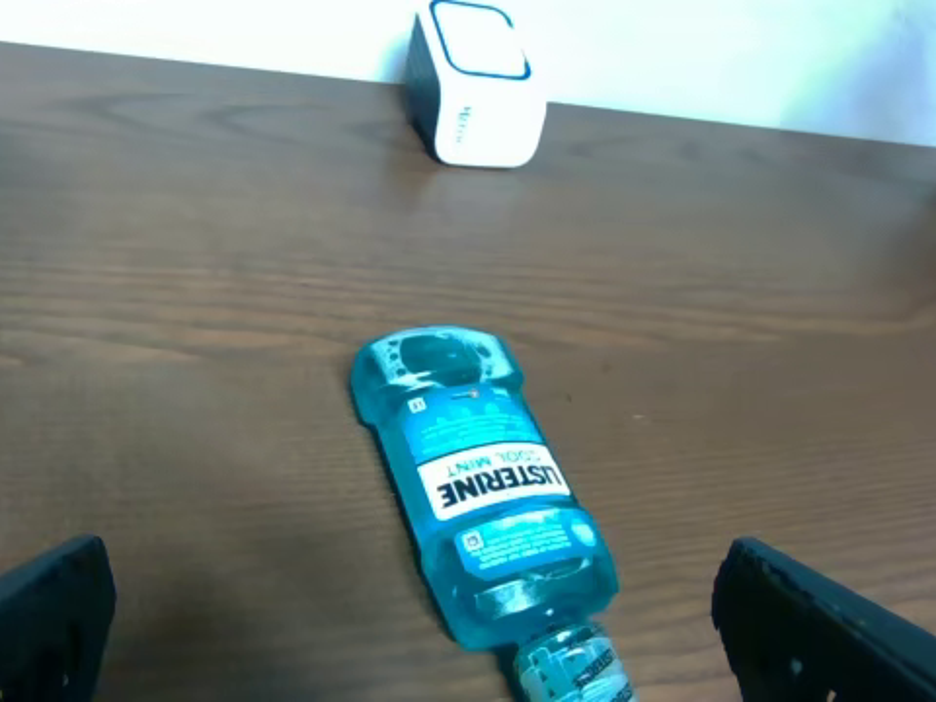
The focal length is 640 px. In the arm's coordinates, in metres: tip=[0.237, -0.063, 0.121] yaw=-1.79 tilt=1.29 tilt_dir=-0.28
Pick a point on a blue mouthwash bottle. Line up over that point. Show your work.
Blue mouthwash bottle: pixel (515, 558)
Where the gripper would land: below the picture
Offset right in the picture ~ 0.058 m
Offset up in the picture ~ 0.062 m
Picture right, in the arm's axes = (cos(yaw), sin(yaw)) = (cos(-1.79), sin(-1.79)) = (-0.217, -0.976)
Picture up, in the arm's axes = (-sin(yaw), cos(yaw)) = (0.976, -0.217)
Move = offset right * picture right + offset up * picture up = 0.058 * (-0.217, -0.976) + 0.062 * (0.976, -0.217) = (0.048, -0.070) m
New position = tip + move = (0.237, -0.063) + (0.048, -0.070) = (0.285, -0.133) m
Length of the move = sqrt(0.048**2 + (-0.070)**2) = 0.085 m
Lined up to begin with (within 0.02 m)? 0.085 >= 0.02, so no
